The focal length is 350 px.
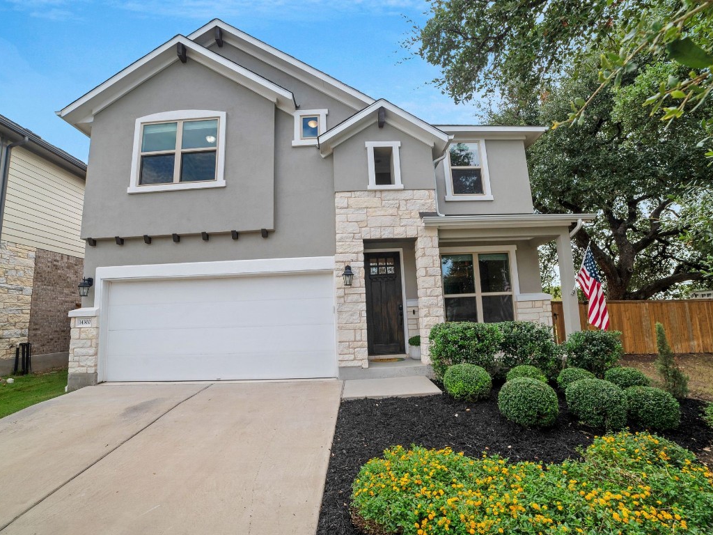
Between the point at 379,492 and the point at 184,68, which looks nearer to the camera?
the point at 379,492

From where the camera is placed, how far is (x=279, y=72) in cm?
816

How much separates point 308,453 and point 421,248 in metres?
4.31

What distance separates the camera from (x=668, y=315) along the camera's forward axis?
987 centimetres

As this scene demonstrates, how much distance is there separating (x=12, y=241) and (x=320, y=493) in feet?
32.9

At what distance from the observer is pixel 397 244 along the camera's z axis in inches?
308

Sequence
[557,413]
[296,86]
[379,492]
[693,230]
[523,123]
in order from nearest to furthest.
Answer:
[379,492] → [557,413] → [693,230] → [296,86] → [523,123]

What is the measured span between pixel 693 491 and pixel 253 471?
132 inches

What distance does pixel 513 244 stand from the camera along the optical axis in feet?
27.3

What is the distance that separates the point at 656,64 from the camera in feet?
22.7

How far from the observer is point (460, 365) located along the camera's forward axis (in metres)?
5.23

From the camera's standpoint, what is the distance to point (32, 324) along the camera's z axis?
27.8 feet

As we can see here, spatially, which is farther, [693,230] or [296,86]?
[296,86]

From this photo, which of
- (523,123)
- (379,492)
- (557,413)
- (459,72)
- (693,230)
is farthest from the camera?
(523,123)

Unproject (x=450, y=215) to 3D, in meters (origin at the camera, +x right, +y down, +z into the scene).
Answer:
(1.91, -1.06, 7.25)

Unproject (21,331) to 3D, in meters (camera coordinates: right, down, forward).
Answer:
(-8.17, 1.57, 8.20)

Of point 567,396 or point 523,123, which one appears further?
point 523,123

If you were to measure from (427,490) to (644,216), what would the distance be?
1424 centimetres

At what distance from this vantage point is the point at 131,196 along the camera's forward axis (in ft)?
22.7

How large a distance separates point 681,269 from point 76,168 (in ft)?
65.6

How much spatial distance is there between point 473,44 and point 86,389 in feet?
30.2

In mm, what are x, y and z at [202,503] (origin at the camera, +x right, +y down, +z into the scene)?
(-1265, 1925, 2808)

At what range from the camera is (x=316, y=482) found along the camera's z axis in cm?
304
